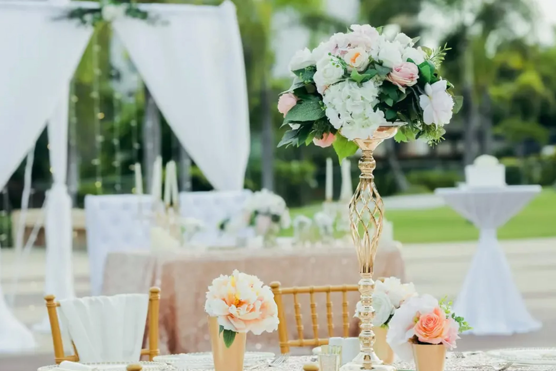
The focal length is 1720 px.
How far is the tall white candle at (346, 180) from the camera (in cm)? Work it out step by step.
Opposite edges: (347, 158), (346, 202)
Physical size ≈ 22.4 cm
Apparent size = sqrt((347 - 346)^2 + (202 - 158)^2) = 44 px
Depth = focal length * physical size / apparent size = 1720 * 22.4 / 44 = 875.6 cm
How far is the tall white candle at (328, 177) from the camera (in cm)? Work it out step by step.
Opposite edges: (329, 157), (329, 201)
Physical size ≈ 23.9 cm
Apparent size = 201 - 157 = 44 px
Depth = focal length * physical size / apparent size = 1720 * 23.9 / 44 = 934.3 cm
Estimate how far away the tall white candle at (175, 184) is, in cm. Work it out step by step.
Opposite edges: (172, 161), (175, 208)
Physical size ≈ 24.8 cm
Apparent size = sqrt((175 - 172)^2 + (208 - 161)^2) = 47 px
Depth = focal length * physical size / apparent size = 1720 * 24.8 / 47 = 907.6 cm
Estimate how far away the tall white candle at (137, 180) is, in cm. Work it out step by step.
Opposite edges: (137, 162), (139, 194)
Physical size ≈ 18.2 cm
Apparent size = sqrt((139 - 137)^2 + (194 - 162)^2) = 32 px
Depth = focal length * physical size / apparent size = 1720 * 18.2 / 32 = 978.2 cm
